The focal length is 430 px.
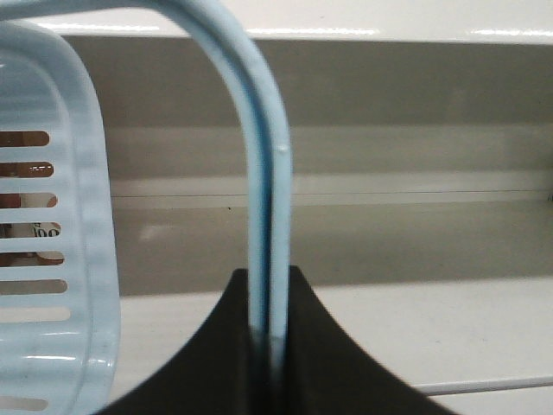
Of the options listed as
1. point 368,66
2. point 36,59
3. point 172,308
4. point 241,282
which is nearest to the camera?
point 241,282

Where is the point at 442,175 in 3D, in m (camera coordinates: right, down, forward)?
(0.281, -0.025, 0.678)

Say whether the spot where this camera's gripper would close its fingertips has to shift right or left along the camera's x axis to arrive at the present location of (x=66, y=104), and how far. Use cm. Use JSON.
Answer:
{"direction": "left", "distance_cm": 10.4}

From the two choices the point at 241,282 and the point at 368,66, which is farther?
the point at 368,66

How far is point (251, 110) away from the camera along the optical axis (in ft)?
0.296

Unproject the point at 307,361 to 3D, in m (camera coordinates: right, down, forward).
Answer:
(0.008, 0.032, 0.079)

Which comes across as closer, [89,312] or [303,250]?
[89,312]

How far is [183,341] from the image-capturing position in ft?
1.284

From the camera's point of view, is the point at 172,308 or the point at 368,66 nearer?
the point at 172,308

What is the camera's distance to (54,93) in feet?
0.724

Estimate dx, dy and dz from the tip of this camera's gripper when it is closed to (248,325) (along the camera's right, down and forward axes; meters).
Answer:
(-0.004, -0.001, -0.028)

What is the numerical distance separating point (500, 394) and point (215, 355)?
1.236ft

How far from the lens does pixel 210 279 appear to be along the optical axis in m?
0.473

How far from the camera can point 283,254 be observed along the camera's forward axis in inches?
3.57

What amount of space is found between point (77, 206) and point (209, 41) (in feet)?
0.597

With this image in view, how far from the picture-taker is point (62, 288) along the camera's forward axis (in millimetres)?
250

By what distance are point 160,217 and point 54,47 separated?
40.5cm

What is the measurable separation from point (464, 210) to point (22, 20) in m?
0.603

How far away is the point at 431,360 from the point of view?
37.6cm

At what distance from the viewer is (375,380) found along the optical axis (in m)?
0.070

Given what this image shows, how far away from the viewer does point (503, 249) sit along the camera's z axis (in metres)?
0.540

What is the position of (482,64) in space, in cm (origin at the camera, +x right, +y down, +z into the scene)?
(27.8, -16.2, 54.9)

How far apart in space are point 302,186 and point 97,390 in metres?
0.462

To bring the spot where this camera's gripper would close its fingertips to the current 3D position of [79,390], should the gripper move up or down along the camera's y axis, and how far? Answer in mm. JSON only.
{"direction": "down", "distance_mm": 84}

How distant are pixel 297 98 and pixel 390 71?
128mm

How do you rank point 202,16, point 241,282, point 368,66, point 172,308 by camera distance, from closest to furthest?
1. point 202,16
2. point 241,282
3. point 172,308
4. point 368,66

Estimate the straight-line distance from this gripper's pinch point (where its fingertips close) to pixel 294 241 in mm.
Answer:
429
